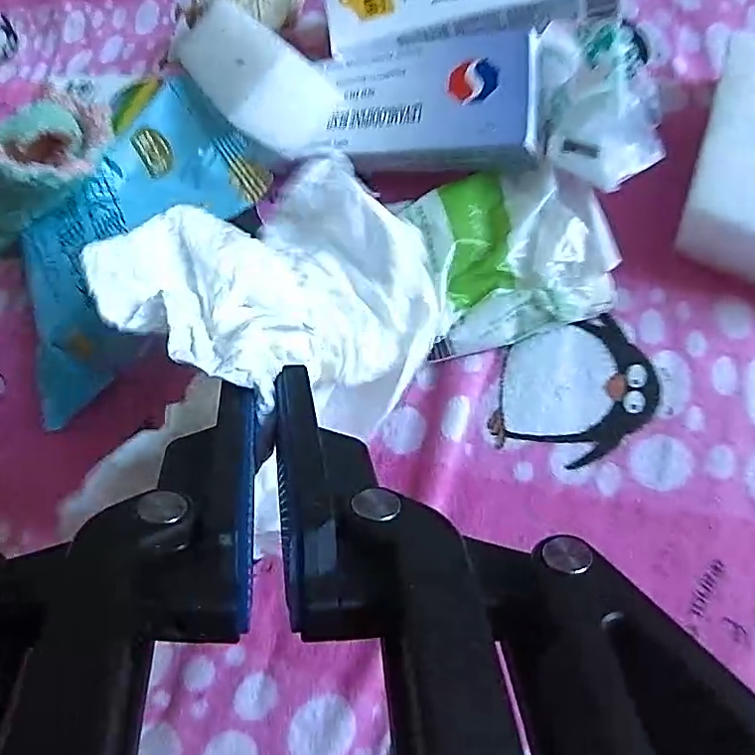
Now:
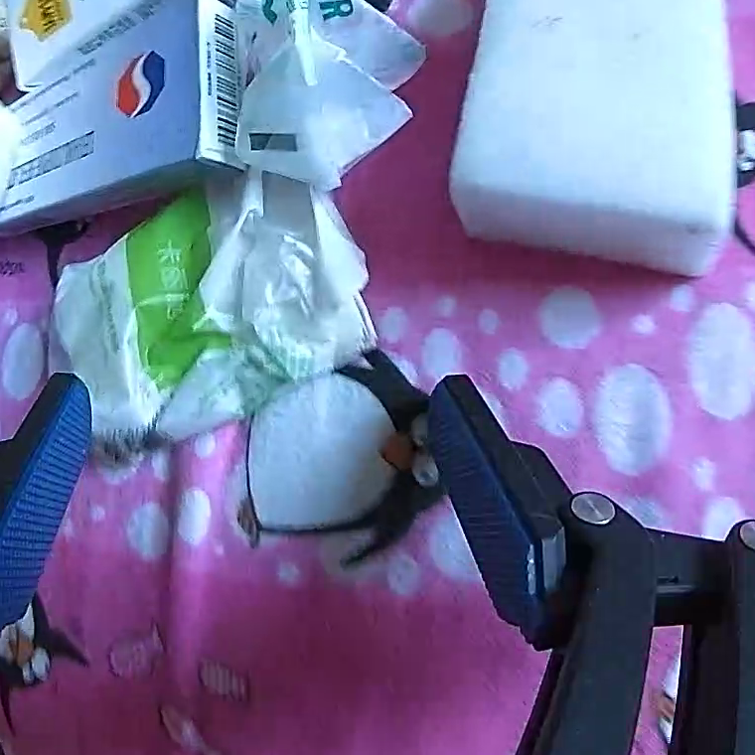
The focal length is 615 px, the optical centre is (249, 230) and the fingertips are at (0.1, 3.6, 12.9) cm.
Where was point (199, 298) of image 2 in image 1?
[505, 246]
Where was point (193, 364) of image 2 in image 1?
[486, 295]
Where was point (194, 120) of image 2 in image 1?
[523, 119]
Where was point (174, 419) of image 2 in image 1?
[466, 335]
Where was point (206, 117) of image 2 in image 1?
[531, 119]
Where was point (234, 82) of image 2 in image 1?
[543, 100]
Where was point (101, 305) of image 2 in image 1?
[421, 237]
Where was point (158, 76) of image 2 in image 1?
[490, 79]
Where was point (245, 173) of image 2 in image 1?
[539, 167]
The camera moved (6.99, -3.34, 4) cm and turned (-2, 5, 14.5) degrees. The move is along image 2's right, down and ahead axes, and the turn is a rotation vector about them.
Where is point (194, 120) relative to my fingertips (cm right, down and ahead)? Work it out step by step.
Same point in image 1: (523, 119)
Lens distortion: too large to triangulate
Estimated depth ≈ 13.9 cm
Right of the camera = (x - centre x) × depth / focal length = (194 - 249) × 13.9 / 615 = -1.2 cm
Down from the camera = (y - centre y) × depth / focal length = (120 - 230) × 13.9 / 615 = -2.5 cm
Offset = (right, down, depth) - fingertips = (-1.2, -2.5, 13.9) - (0.1, 3.6, 12.9) = (-1.3, -6.1, 1.0) cm
Would closing now pinch that exact spot? no
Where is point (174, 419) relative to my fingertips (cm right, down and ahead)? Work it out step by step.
Same point in image 1: (466, 335)
Lens distortion: small
Without the rotation = (466, 335) rotated by (2, -5, -14.5) degrees = (423, 262)
Disparity in x = 423 - 174 = 249 px
Pixels from centre = 423 - 249 = 174 px
Depth = (focal length × move right - pixels from centre × move ahead) / disparity = (615 × 6.99 - 174 × 4) / 249 = (4298.85 - 696) / 249 = 3602.85 / 249 = 14.5 cm
Right of the camera = (x - centre x) × depth / focal length = (174 - 249) × 14.5 / 615 = -1.8 cm
Down from the camera = (y - centre y) × depth / focal length = (419 - 230) × 14.5 / 615 = 4.5 cm
Offset = (right, down, depth) - fingertips = (-1.8, 4.5, 14.5) - (0.1, 3.6, 12.9) = (-1.9, 0.9, 1.6) cm
Would closing now pinch that exact spot? maybe
